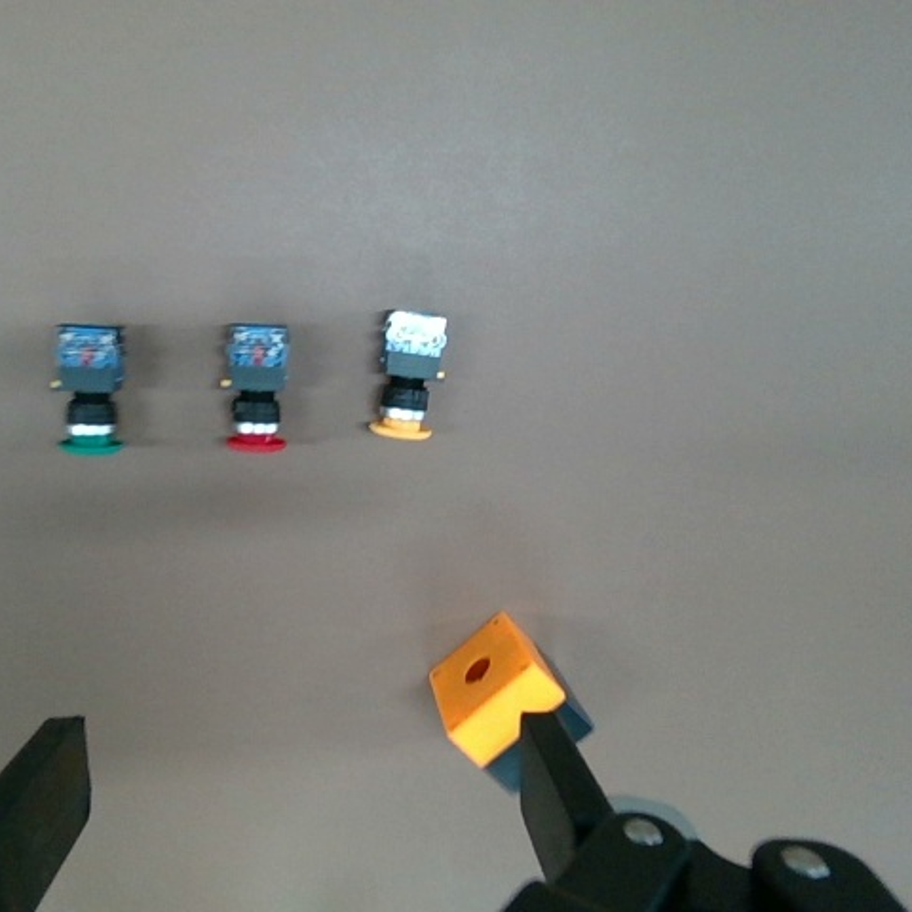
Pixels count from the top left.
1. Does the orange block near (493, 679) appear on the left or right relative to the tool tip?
right
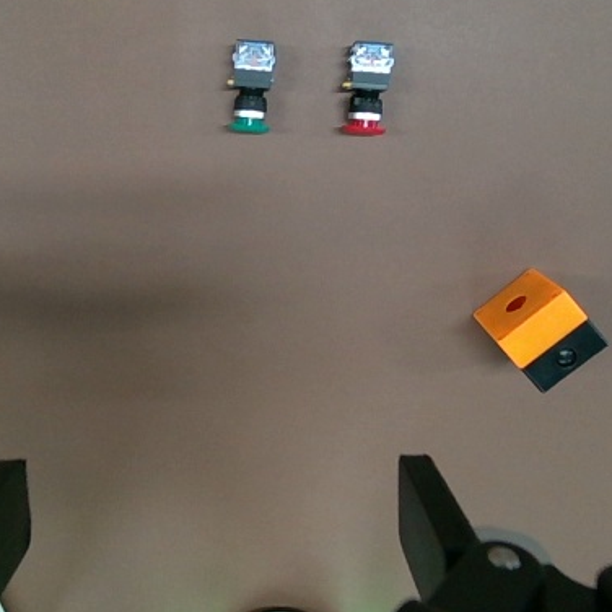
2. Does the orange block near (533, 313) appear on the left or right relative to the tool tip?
right
